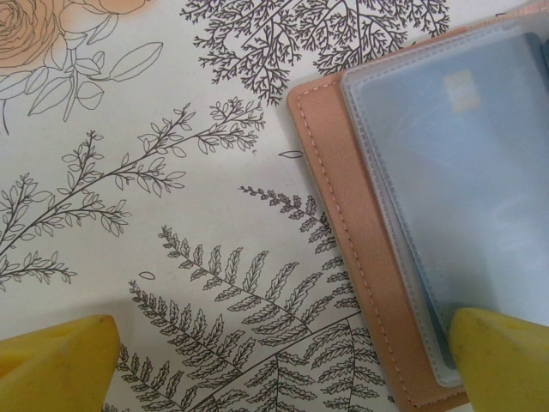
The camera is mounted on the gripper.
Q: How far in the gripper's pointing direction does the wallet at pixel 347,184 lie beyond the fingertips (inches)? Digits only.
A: 1.0
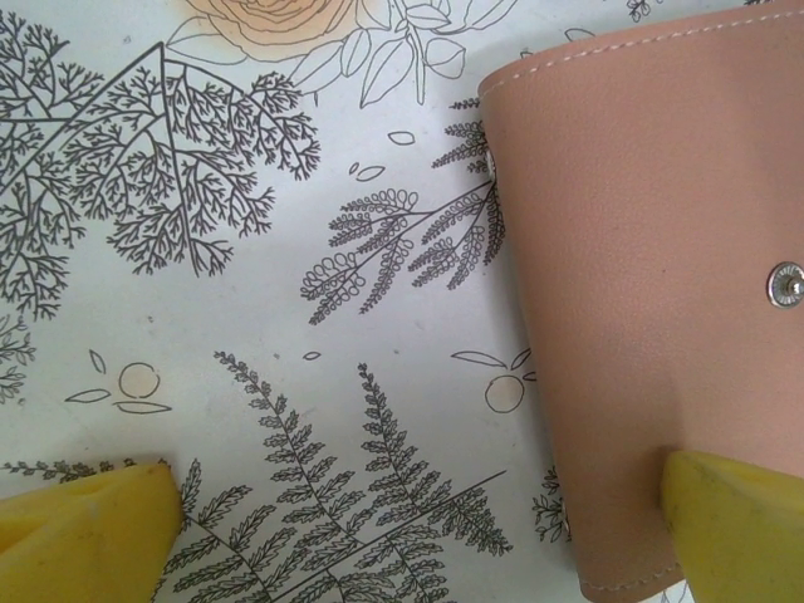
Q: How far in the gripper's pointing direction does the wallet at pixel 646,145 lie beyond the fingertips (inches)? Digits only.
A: 0.9
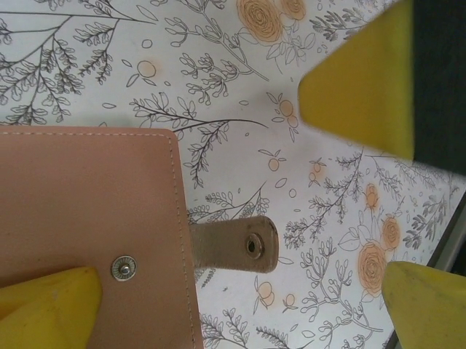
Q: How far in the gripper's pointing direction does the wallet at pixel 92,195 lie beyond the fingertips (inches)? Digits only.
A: 0.6
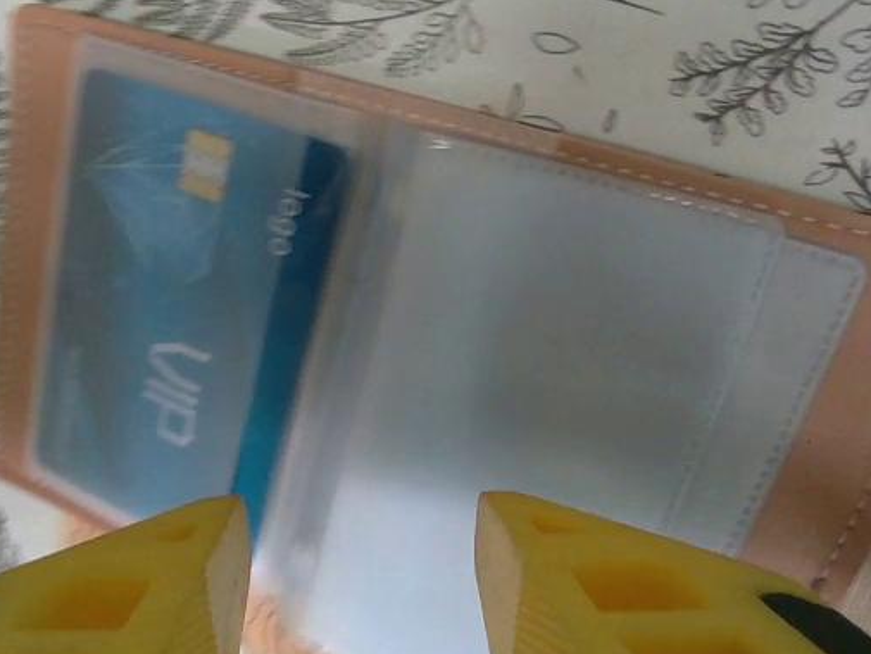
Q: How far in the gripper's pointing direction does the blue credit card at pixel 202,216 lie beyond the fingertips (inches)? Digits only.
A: 2.0
